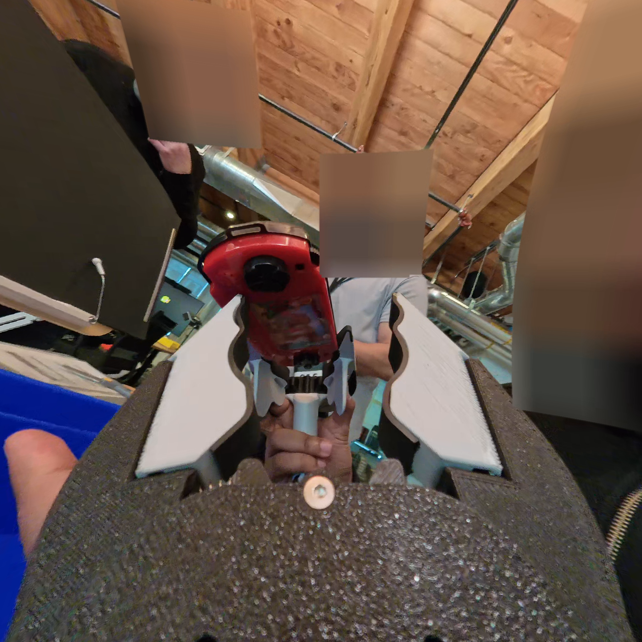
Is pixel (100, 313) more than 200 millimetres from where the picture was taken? Yes.
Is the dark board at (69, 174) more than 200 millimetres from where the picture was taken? Yes.
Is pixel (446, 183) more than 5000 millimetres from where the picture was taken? No.
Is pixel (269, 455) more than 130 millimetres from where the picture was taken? Yes.
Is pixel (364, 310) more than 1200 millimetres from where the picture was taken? No.
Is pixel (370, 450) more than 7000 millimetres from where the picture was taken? No.
